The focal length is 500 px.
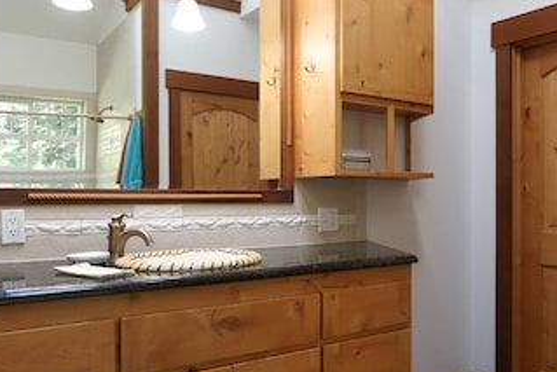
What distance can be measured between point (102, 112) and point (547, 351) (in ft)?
8.15

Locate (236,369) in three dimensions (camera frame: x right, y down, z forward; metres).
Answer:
(-0.12, 0.55, 1.47)

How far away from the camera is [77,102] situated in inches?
70.7

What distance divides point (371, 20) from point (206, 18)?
689 millimetres

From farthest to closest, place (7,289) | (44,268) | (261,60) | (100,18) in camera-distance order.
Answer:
1. (261,60)
2. (100,18)
3. (44,268)
4. (7,289)

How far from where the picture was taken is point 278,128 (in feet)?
7.27

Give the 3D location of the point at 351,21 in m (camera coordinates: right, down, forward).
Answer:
(0.30, -0.67, 2.05)

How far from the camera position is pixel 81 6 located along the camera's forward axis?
6.01 ft

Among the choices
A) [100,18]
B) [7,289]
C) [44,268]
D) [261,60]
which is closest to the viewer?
[7,289]

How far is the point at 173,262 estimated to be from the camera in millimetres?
1540

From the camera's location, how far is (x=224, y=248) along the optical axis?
2011 millimetres

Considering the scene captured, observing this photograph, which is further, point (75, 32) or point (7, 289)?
point (75, 32)

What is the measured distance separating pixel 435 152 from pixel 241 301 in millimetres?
1676

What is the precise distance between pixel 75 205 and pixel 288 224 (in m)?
0.89

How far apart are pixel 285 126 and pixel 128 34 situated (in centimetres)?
74

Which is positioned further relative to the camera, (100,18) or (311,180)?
(311,180)

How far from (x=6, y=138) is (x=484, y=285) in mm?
2484

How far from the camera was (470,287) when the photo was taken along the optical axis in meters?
2.87

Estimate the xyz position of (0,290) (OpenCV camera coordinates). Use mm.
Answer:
(-646, 246, 1171)

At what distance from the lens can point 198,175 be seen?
6.66 ft

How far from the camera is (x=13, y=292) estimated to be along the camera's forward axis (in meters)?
1.16

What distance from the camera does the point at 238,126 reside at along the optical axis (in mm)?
2156
